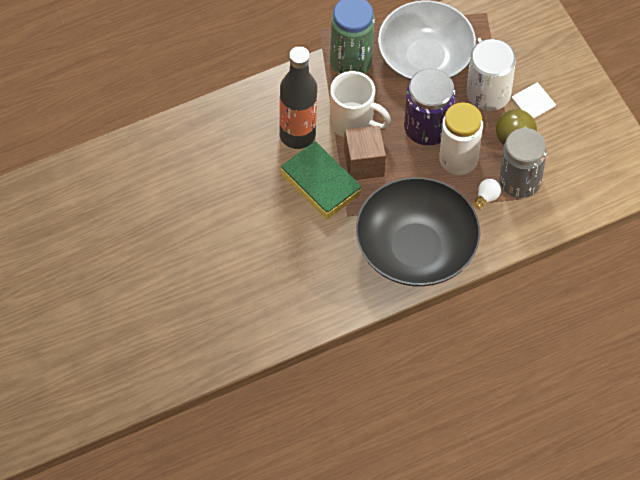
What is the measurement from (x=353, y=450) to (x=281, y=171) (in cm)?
94.9

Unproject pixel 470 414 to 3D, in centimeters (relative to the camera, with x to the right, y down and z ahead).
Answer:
(28.5, 33.1, 570.4)

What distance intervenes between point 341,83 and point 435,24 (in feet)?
0.75

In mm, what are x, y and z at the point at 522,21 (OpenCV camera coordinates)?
(339, -366, 5041)

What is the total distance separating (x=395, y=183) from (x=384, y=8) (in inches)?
55.36

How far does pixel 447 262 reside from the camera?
15.726ft

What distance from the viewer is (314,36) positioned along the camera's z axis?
6.13 meters

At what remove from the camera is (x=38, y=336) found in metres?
4.72

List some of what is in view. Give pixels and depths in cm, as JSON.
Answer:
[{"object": "can", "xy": [490, 74], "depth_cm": 485.5}, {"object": "bowl", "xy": [417, 231], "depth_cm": 482.5}]

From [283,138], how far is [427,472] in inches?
38.99

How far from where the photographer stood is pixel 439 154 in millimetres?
4904

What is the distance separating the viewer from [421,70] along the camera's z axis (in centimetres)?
484.1

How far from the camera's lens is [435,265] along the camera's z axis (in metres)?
4.79

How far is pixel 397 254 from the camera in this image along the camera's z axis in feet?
15.76

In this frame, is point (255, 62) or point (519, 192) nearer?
point (519, 192)

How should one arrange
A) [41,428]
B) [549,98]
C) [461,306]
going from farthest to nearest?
[461,306], [549,98], [41,428]

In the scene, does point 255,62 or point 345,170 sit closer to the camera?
point 345,170

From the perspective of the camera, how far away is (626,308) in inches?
229.39
